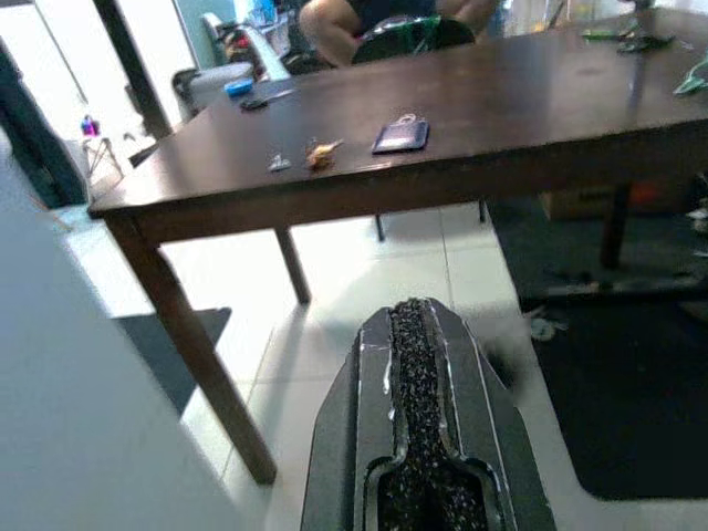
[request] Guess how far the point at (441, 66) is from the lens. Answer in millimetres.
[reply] 920 mm from the camera.
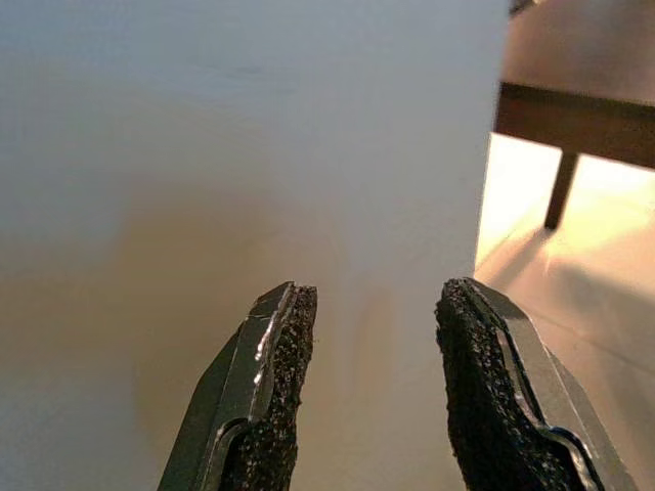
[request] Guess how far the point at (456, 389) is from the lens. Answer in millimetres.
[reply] 87 mm from the camera.
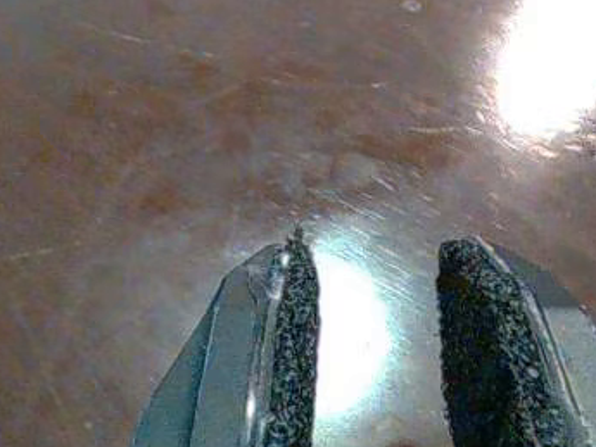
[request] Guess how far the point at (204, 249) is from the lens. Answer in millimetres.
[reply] 151 mm from the camera.
